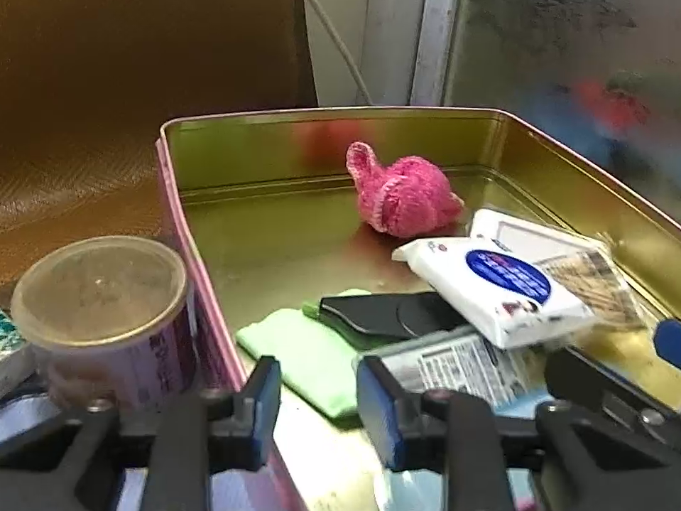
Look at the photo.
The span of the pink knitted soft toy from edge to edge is 5.9 cm.
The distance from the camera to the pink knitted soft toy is 34.9 cm.
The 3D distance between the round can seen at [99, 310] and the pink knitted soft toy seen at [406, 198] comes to 21.1 cm.
